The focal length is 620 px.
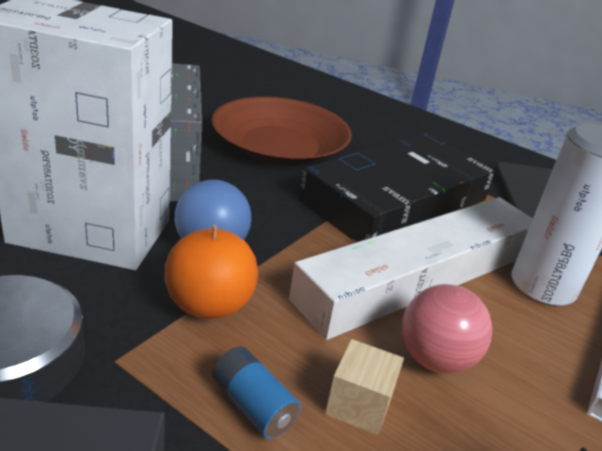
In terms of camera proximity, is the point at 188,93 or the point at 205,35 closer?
the point at 188,93

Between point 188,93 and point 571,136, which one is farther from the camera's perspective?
point 188,93

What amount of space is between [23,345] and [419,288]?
0.260 metres

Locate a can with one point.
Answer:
(577, 212)

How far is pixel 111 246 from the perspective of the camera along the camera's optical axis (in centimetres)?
44.2

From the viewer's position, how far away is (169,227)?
1.639 feet

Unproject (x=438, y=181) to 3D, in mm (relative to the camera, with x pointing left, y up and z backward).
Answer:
(-123, 39, -548)

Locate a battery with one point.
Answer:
(256, 392)

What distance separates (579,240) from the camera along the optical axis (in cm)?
43.6

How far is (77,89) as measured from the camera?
0.380 m

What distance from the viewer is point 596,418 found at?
0.384 metres

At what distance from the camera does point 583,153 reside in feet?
1.344

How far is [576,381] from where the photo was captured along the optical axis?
0.410 meters

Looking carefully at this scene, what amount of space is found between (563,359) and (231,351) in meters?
0.234

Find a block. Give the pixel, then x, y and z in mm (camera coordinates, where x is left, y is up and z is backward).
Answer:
(363, 386), at (-34, -89, -340)

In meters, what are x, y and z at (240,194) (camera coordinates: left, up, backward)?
(0.045, 0.023, -0.460)

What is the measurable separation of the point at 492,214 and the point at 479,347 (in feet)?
0.556

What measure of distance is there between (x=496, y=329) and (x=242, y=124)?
1.136 ft

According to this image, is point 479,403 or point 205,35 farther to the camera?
point 205,35

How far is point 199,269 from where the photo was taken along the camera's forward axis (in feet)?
1.256
